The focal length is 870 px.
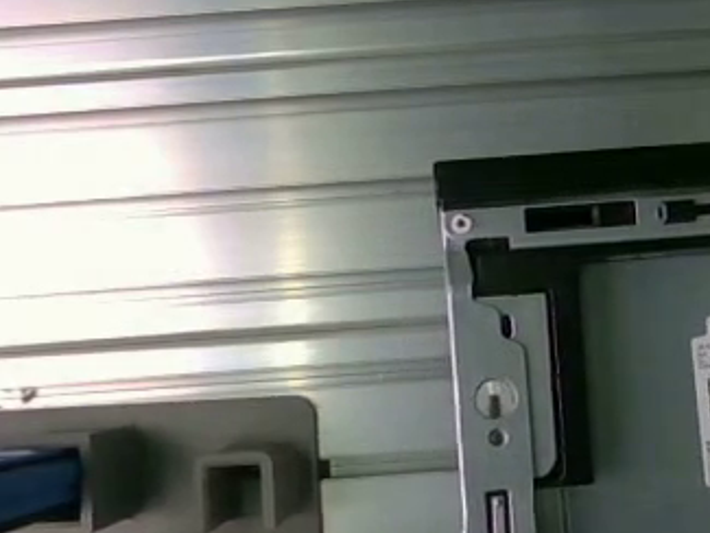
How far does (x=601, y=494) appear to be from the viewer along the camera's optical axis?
204mm

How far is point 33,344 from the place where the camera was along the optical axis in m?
0.396

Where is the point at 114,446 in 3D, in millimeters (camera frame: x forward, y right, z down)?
(361, -96, 73)

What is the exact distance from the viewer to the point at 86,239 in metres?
0.397

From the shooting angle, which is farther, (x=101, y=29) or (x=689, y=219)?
(x=101, y=29)

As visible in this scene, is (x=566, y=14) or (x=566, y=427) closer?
(x=566, y=427)

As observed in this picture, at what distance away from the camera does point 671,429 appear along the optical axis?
20.4cm

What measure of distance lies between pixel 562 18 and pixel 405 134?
0.086 m

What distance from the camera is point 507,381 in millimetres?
197

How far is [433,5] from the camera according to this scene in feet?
1.268

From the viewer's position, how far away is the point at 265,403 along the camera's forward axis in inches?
14.72

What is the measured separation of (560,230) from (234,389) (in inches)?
8.37

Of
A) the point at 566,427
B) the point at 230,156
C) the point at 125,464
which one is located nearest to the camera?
the point at 566,427

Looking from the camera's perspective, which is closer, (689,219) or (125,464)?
(689,219)

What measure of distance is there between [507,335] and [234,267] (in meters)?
0.207

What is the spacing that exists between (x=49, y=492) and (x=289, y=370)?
0.106 m

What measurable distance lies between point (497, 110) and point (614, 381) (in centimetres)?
19.6

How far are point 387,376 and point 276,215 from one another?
0.280ft

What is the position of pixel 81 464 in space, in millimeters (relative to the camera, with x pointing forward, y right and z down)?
(340, -102, 75)

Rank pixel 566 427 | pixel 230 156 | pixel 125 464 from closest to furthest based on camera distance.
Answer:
pixel 566 427, pixel 125 464, pixel 230 156

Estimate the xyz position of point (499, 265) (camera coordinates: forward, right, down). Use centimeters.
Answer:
(20.3, 3.4, 0.0)

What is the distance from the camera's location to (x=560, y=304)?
20.0cm

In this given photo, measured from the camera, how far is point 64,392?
393 mm
